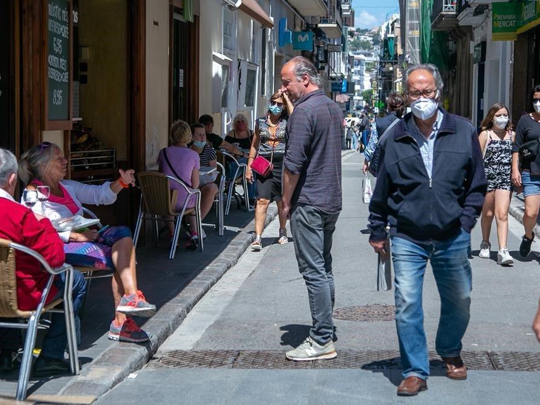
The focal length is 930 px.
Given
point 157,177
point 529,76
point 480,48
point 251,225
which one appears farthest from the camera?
point 480,48

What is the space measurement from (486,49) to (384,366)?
72.8 feet

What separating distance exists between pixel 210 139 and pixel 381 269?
8.55 metres

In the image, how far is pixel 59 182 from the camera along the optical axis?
634cm

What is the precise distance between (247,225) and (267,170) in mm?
4635

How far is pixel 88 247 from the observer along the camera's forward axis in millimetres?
6198

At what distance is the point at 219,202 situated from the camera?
1134cm

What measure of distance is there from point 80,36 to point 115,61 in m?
0.58

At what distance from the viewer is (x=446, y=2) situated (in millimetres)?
29585

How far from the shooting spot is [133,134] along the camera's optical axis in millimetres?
10737

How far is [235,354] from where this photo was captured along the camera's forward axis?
20.6 feet

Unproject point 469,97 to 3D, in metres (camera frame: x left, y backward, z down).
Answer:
(-6.68, -31.43, -3.51)

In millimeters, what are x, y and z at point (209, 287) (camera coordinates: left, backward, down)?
(565, -8676, 792)

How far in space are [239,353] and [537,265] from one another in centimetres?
466

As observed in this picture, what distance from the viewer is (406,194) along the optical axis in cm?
516

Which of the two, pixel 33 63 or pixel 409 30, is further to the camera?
pixel 409 30

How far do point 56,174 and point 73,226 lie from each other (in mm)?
367

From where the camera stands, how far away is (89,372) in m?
5.58

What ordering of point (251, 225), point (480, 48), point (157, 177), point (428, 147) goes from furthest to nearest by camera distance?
point (480, 48), point (251, 225), point (157, 177), point (428, 147)

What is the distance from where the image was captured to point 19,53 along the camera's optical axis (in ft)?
23.1

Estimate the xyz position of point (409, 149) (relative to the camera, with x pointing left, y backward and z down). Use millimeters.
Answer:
(-770, -5150, -292)

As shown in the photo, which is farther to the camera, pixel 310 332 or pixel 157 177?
pixel 157 177

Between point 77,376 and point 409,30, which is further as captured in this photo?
point 409,30
